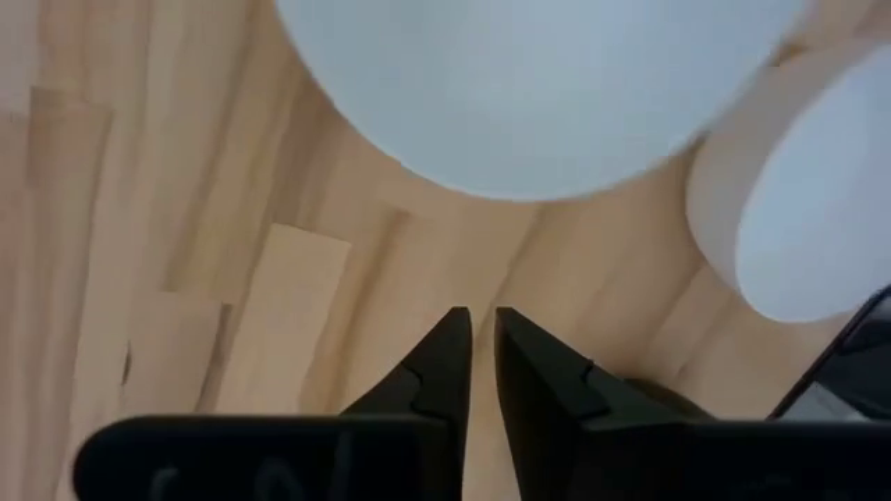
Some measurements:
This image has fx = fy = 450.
Find the gripper displacement, left-right and up-down in the camera view, that aligns it with the white bowl at (790,176). Use a full sentence.
In the plane at right angles to the fingers, the tool must move to align with the white bowl at (790,176) by 204 mm right and 6 mm up.
find the forward offset of the white bowl at (790,176) from the fingertips along the tool axis
Use a full sentence.
Moving straight along its axis, the tool tip reaches the level of the white bowl at (790,176) after 184 mm.
